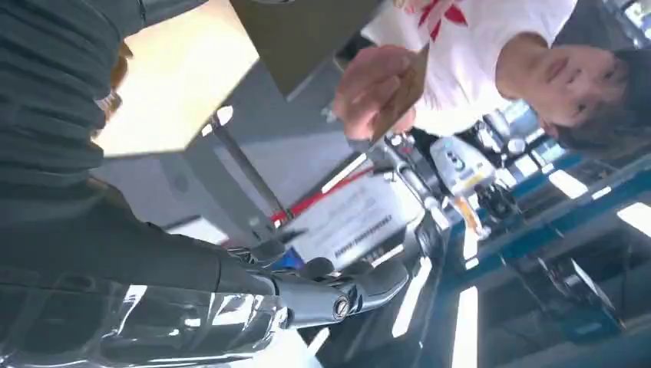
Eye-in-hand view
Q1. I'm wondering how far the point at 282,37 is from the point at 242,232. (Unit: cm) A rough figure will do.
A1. 126 cm.

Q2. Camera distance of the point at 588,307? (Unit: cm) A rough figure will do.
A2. 184 cm.

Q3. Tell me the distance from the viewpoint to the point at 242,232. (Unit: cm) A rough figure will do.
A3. 145 cm.

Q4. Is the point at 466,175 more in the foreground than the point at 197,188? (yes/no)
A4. No.

